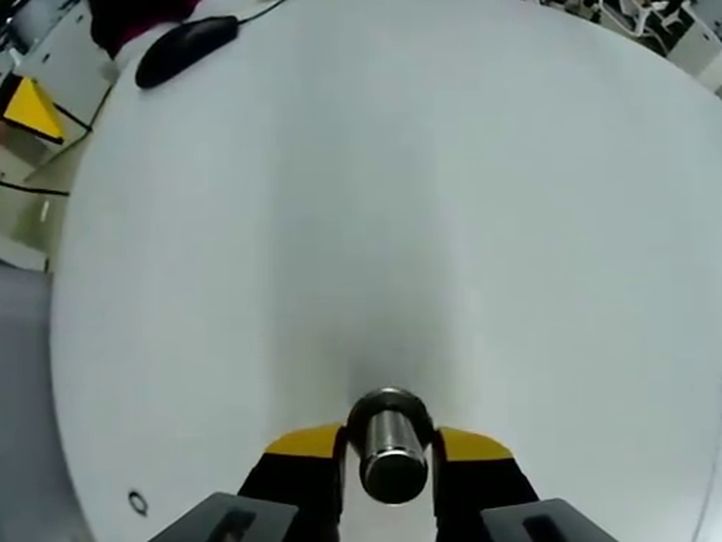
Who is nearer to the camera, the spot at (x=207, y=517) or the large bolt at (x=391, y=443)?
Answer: spot at (x=207, y=517)
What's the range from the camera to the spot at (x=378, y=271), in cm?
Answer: 15.0
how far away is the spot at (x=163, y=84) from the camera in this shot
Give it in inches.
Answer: 8.2
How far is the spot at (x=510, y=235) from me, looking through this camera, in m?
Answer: 0.151
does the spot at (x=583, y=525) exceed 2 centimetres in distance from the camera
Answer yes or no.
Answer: yes
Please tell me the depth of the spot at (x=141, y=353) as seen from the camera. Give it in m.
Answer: 0.147
